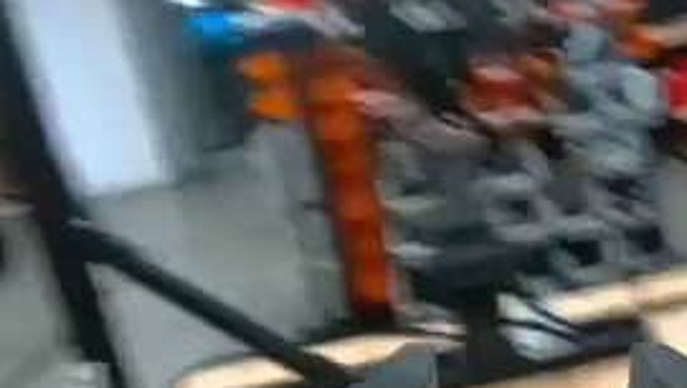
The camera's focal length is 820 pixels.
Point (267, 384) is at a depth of 33.6 inches.
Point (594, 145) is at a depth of 92.0 inches.
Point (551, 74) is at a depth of 92.1 inches.
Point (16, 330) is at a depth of 157.9 inches.
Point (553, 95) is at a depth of 92.5 inches.
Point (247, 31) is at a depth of 112.7 inches.
